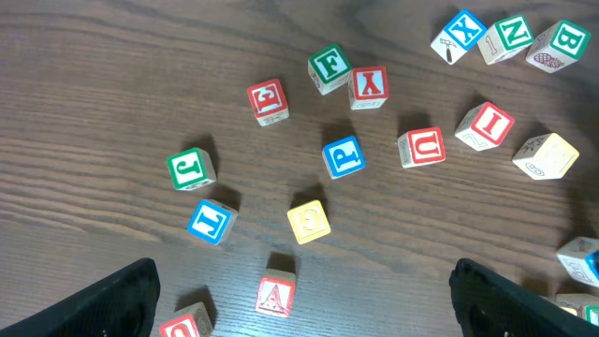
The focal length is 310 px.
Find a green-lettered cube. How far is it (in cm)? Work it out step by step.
Position in the image: (190, 163)
Edges: (171, 176), (211, 162)
Size in pixels = √((211 − 171)² + (176 − 162)²) = 42 px
Physical size ≈ 3.6 cm
Depth = focal length × physical size / size in pixels = 310 × 3.6 / 42 = 26.6 cm
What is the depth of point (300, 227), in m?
0.261
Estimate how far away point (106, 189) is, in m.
0.295
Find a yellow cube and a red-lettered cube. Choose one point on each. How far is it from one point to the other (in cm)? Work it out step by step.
Yellow cube: at (306, 215), depth ≈ 26.2 cm
Red-lettered cube: at (265, 93), depth ≈ 27.2 cm
Difference across the image ≈ 11.4 cm
Depth difference = 27.2 − 26.2 = 1.0 cm
Straight-line distance = √(difference across the image² + depth difference²) = √(11.4² + 1.0²) = 11.4 cm
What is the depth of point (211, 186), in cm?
29.5
